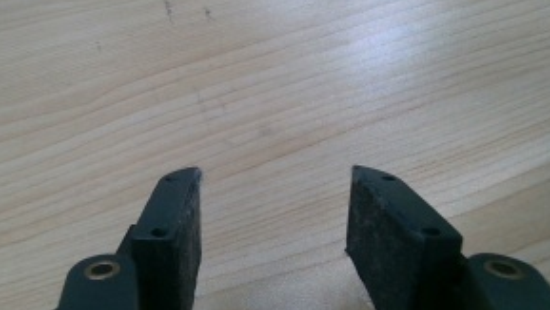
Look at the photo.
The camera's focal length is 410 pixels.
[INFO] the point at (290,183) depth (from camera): 15.6 centimeters
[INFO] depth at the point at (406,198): 8.8 centimeters
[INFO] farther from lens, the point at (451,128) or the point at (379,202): the point at (451,128)
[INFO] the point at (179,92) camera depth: 19.4 centimeters
